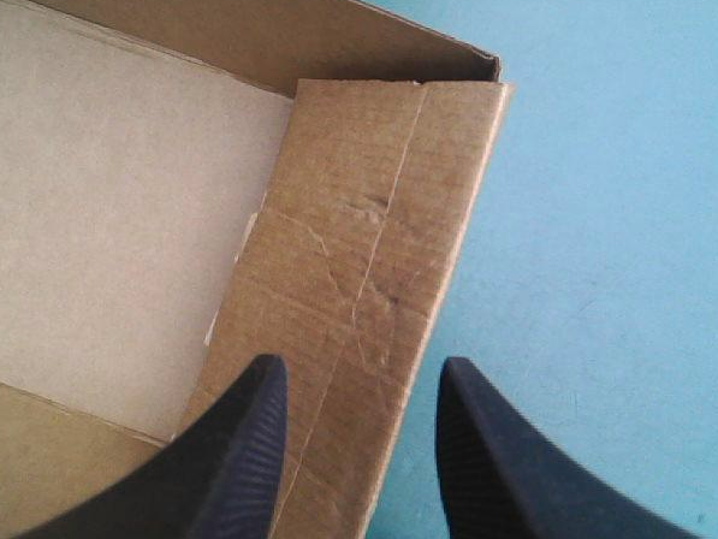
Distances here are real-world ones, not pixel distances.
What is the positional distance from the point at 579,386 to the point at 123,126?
248mm

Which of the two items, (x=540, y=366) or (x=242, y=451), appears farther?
(x=540, y=366)

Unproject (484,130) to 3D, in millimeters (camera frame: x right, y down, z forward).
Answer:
(36, -40, 172)

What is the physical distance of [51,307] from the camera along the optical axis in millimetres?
279

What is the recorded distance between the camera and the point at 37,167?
28.0 centimetres

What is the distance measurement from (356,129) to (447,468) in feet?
0.435

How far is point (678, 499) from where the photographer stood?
28.3 centimetres

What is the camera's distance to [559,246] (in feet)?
0.939

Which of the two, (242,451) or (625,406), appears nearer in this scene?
(242,451)

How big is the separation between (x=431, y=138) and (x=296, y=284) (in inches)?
2.80

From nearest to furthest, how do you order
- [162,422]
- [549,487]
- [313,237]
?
[549,487] < [313,237] < [162,422]

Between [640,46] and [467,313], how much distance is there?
6.11 inches

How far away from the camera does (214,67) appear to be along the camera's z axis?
280 mm

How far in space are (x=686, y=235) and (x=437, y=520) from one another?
0.584 ft

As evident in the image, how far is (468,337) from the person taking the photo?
0.285 m

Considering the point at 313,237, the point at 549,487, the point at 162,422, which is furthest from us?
the point at 162,422

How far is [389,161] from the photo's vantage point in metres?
0.195

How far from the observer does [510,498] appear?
0.244ft

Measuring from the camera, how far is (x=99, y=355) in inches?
10.97

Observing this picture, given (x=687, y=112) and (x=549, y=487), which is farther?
(x=687, y=112)

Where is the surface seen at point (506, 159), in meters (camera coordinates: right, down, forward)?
(0.072, -0.053, 0.287)

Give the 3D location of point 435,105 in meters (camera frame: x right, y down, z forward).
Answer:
(0.024, -0.052, 0.186)

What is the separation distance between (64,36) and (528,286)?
0.826 ft
